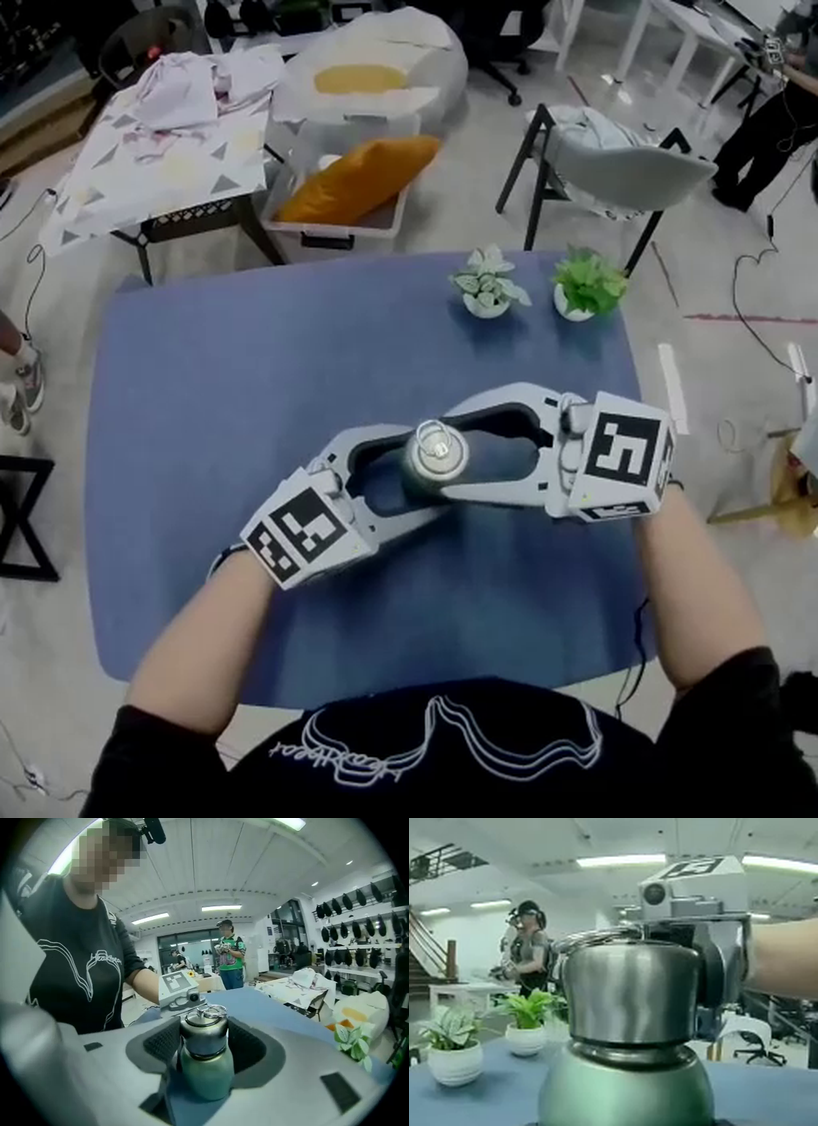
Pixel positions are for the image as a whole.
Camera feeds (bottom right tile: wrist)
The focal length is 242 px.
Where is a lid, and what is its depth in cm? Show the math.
Position in the image: (628, 992)
Opposite edges: (631, 943), (631, 1048)
Apparent size = 1048 - 943 = 105 px
Physical size ≈ 3.5 cm
Distance = focal length · physical size / apparent size = 242 · 3.5 / 105 = 8.1 cm
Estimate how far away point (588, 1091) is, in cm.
7.9
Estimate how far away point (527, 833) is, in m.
2.823
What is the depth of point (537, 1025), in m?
0.350
